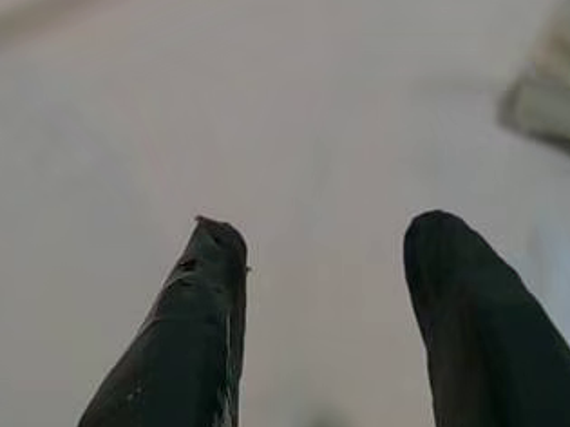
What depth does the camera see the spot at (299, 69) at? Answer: 27.1 cm.
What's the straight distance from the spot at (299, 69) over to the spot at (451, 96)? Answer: 5.7 cm.
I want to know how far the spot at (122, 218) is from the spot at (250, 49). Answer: 8.8 cm.
